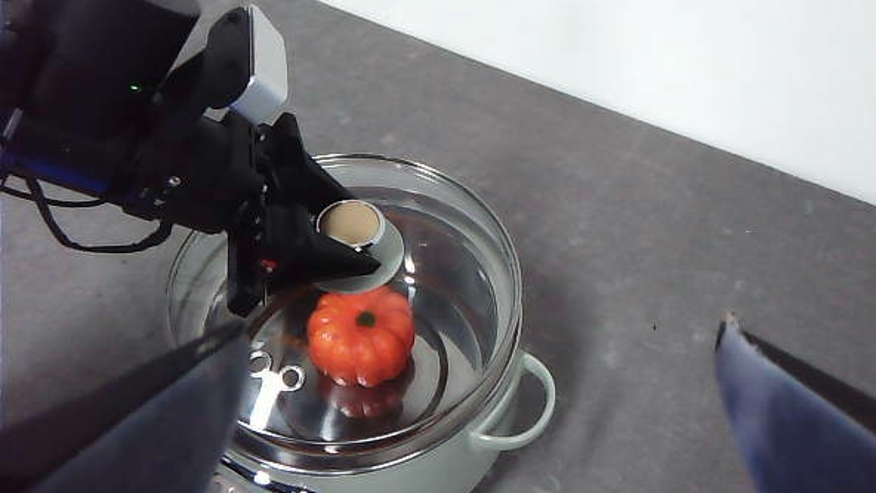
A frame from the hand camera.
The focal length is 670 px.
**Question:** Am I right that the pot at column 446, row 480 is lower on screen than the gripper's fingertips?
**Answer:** Yes

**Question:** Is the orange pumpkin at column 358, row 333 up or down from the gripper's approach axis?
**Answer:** Down

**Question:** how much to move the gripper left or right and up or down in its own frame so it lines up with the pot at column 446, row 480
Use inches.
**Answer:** Left by 1.0 in / down by 9.9 in

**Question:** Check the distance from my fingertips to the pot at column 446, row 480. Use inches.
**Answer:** 13.4 in

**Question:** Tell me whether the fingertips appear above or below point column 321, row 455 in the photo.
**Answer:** Above

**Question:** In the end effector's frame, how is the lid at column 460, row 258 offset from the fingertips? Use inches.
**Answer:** Left by 0.7 in / down by 6.2 in / forward by 14.4 in

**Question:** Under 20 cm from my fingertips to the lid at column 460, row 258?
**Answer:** No

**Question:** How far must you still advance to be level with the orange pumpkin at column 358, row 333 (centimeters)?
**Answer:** 30.2 cm

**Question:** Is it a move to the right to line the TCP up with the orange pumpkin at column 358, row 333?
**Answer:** No

